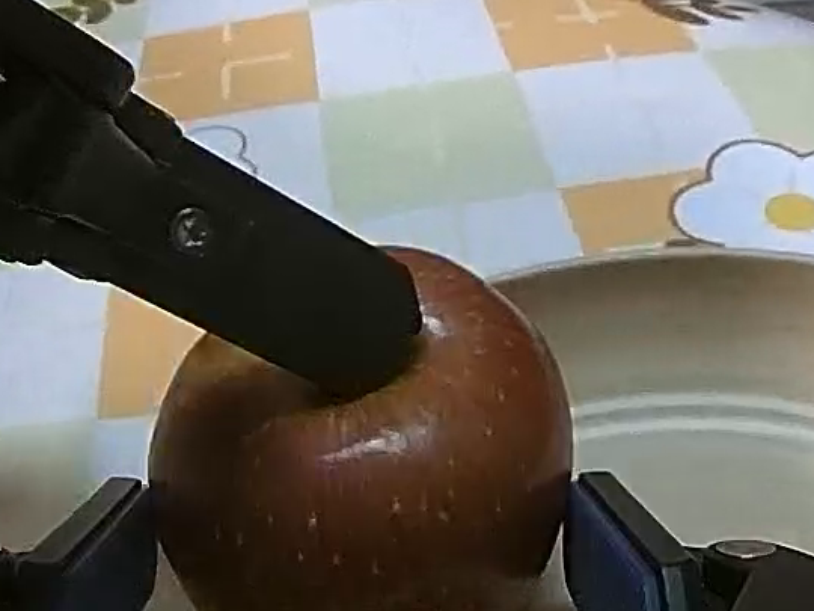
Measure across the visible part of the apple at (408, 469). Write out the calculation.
Physical size ≈ 5.2 cm
Edge pixels: (178, 579), (565, 395)
Apparent size = sqrt((565 - 178)^2 + (579 - 395)^2) = 429 px
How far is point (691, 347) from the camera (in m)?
0.20
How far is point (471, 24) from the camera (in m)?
0.34
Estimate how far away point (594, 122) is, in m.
0.29
